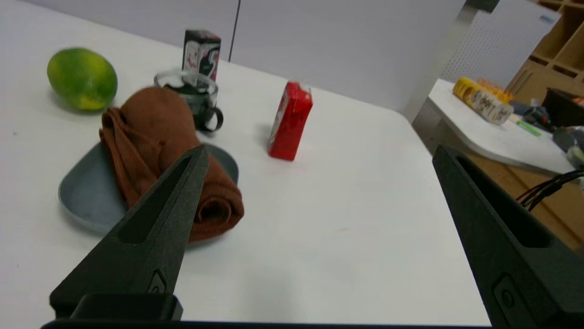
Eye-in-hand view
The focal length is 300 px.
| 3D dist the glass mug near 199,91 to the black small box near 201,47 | 9.8cm |
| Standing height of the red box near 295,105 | 9.0cm |
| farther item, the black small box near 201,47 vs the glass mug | the black small box |
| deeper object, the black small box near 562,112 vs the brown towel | the black small box |
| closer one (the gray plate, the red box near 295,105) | the gray plate |
